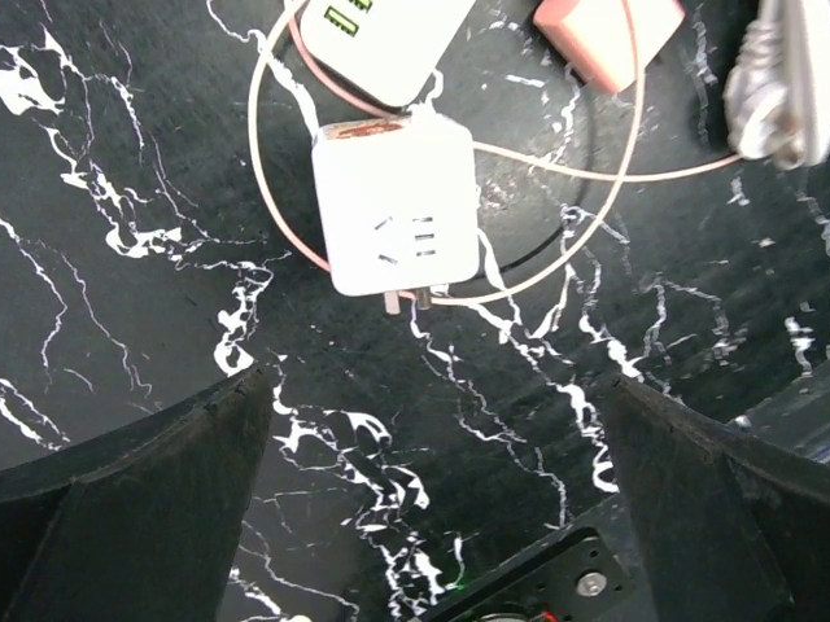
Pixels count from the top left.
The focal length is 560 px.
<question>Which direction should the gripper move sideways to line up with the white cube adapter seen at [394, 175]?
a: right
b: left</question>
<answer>b</answer>
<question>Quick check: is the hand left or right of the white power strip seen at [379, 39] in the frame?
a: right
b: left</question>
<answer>a</answer>
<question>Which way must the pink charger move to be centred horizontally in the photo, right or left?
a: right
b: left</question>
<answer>b</answer>
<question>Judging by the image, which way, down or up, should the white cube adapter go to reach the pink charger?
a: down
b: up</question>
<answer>b</answer>
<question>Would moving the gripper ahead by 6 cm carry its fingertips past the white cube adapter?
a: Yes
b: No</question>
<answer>b</answer>
